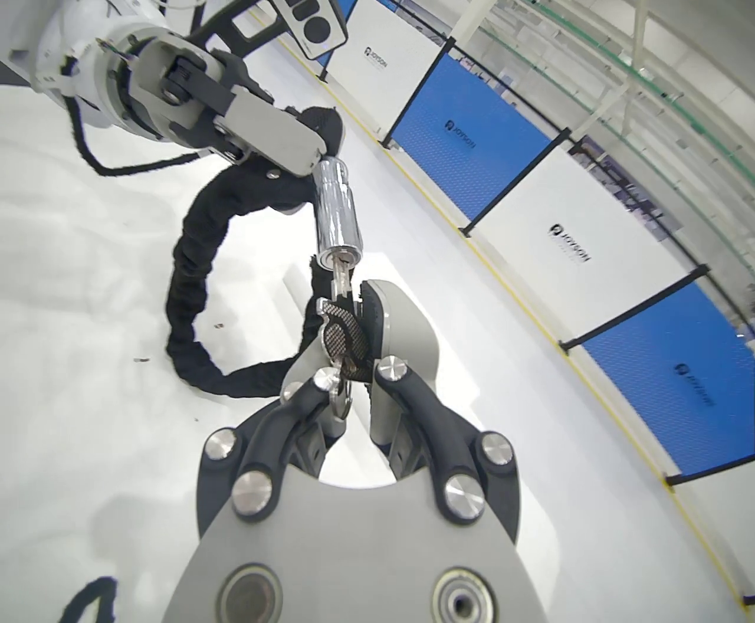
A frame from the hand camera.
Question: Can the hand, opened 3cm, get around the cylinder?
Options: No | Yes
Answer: Yes

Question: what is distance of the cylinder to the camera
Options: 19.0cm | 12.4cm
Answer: 12.4cm

